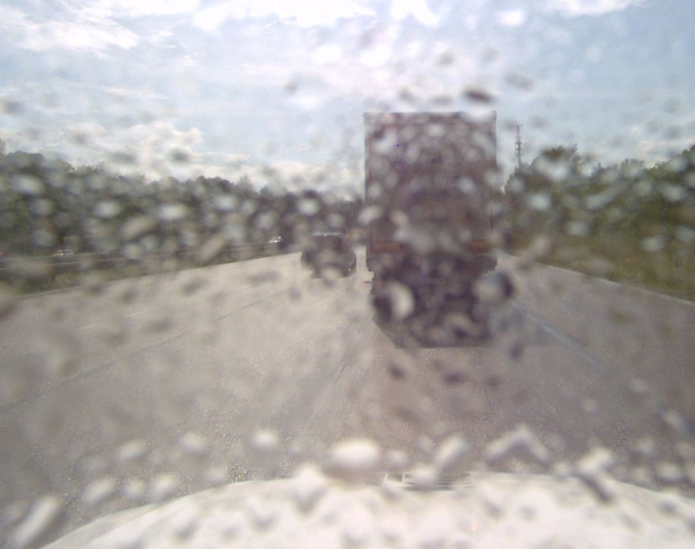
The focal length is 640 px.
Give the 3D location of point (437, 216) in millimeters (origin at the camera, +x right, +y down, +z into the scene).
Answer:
(1803, -1127, 12286)

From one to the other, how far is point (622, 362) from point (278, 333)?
199 inches

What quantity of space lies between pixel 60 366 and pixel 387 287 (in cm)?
612

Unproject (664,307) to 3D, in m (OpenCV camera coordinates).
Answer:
(6.14, 0.63, 11.89)

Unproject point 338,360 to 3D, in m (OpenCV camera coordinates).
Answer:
(-0.06, 1.00, 7.85)

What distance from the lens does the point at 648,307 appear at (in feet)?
40.4

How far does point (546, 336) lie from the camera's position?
9011 millimetres

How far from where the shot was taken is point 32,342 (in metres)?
9.94

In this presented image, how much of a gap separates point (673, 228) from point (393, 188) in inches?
1021

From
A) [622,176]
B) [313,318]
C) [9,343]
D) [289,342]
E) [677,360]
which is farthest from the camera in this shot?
[622,176]

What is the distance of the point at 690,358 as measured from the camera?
288 inches

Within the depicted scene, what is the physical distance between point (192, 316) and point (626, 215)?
36682 mm

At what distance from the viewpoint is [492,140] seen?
39.1 ft

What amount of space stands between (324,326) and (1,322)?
622 centimetres

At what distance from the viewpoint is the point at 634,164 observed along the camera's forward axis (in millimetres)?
43640

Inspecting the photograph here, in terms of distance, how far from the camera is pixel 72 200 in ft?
270

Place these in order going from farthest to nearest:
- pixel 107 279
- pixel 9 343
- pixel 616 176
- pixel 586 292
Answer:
pixel 616 176, pixel 107 279, pixel 586 292, pixel 9 343

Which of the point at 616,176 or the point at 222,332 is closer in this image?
the point at 222,332

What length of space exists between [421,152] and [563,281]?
8.55 m

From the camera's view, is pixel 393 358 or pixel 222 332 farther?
pixel 222 332

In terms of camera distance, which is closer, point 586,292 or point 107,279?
point 586,292

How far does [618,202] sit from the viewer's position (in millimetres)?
45929

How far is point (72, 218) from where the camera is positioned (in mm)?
83182
